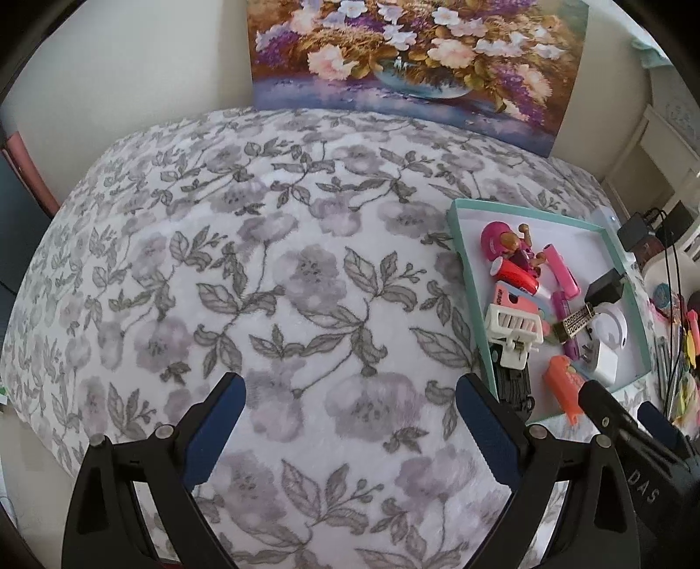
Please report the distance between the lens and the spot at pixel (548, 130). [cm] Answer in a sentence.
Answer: From where the picture was taken, the spot at pixel (548, 130) is about 32.6 centimetres away.
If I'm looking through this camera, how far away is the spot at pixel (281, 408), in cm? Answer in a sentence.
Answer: The spot at pixel (281, 408) appears at a camera distance of 19.7 centimetres.
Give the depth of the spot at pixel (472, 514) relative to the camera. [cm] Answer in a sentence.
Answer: The spot at pixel (472, 514) has a depth from the camera of 15.5 centimetres.
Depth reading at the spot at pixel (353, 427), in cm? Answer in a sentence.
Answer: In camera coordinates, the spot at pixel (353, 427) has a depth of 19.3 centimetres.
